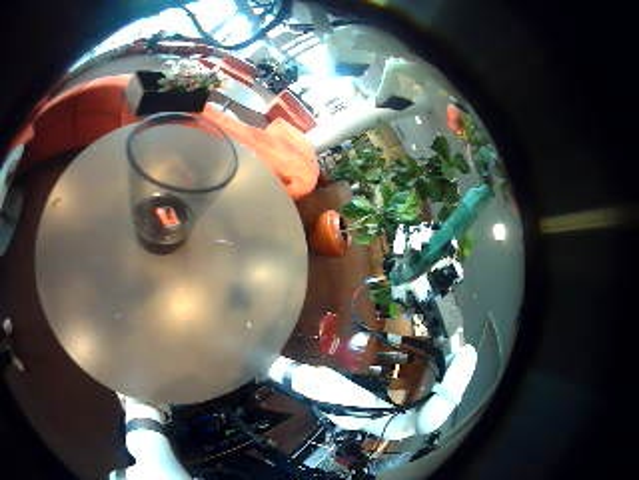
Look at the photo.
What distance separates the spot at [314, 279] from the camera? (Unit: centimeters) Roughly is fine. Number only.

205

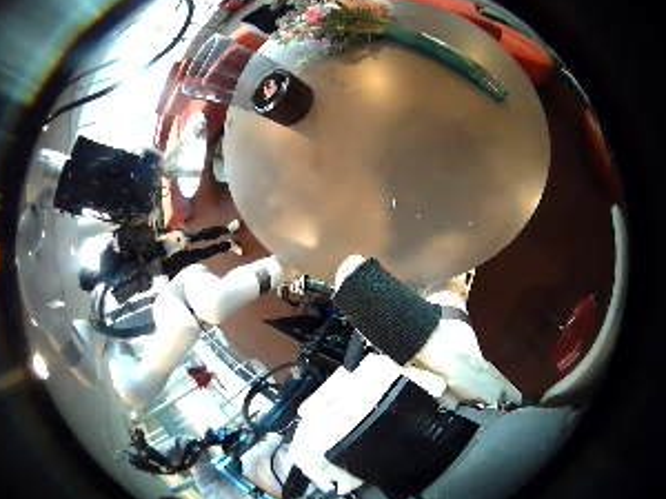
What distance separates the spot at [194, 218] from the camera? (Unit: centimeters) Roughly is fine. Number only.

230

